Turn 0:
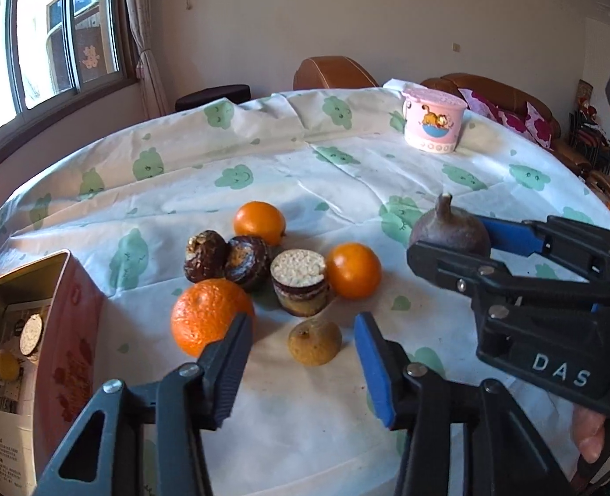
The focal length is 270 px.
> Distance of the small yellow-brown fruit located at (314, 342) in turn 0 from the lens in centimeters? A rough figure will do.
About 12 centimetres.
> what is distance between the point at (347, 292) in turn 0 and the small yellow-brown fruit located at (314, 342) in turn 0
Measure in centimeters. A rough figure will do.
About 4 centimetres.
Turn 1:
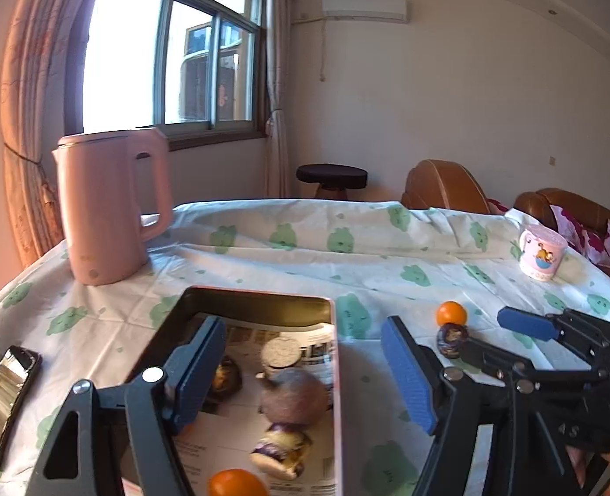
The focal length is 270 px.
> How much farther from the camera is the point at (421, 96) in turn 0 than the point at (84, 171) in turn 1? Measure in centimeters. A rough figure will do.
6 centimetres.
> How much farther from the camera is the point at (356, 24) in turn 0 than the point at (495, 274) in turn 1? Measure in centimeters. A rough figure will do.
132 centimetres.
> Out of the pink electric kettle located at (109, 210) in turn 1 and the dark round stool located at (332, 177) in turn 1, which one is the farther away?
The dark round stool.
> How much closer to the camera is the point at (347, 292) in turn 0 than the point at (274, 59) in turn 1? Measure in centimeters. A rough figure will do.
170 centimetres.
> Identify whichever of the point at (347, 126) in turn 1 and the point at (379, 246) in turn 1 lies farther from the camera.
The point at (347, 126) in turn 1.
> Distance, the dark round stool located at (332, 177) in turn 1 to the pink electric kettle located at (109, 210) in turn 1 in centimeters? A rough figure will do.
About 187 centimetres.
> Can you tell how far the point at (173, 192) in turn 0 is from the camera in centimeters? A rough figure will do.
About 27 centimetres.
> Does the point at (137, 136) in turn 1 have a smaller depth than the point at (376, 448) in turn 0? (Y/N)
N.
